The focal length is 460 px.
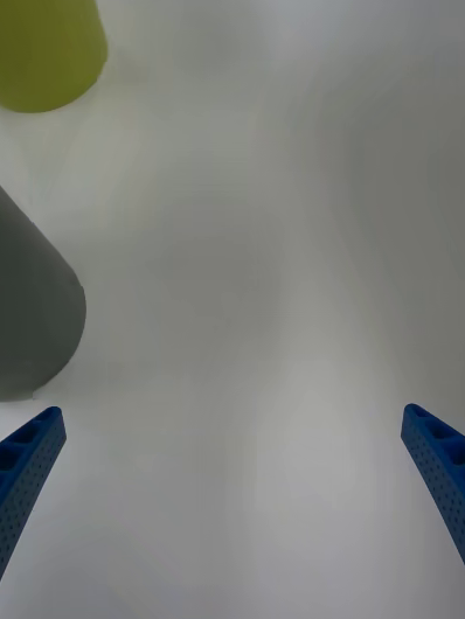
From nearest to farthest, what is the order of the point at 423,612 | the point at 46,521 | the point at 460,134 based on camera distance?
the point at 423,612 < the point at 46,521 < the point at 460,134

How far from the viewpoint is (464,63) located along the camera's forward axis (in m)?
0.488

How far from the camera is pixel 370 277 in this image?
17.12 inches

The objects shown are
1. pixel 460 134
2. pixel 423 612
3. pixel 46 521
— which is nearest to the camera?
pixel 423 612

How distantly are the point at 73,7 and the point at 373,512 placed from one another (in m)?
0.544

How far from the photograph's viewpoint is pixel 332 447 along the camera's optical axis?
0.398 m

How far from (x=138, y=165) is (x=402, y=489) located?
1.333ft

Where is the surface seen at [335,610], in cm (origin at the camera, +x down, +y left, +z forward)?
(23.5, -8.1, 36.6)

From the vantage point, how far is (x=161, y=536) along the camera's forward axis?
1.289 ft

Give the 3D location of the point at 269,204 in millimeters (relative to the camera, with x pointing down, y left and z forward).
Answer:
(-107, -38, 465)

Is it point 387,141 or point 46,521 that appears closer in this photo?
point 46,521

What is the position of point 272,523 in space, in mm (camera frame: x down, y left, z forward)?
(177, -33, 387)

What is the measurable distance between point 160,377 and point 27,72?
34.2cm

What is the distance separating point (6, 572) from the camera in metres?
0.399

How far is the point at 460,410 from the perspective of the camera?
15.62 inches

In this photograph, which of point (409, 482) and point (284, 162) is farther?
point (284, 162)

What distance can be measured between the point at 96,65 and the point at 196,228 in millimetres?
238

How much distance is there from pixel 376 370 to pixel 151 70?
16.51 inches

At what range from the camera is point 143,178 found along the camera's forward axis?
0.488 metres

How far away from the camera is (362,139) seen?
47.5cm

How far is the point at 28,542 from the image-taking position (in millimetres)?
403

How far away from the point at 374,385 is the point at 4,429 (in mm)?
342

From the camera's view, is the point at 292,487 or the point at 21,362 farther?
the point at 292,487
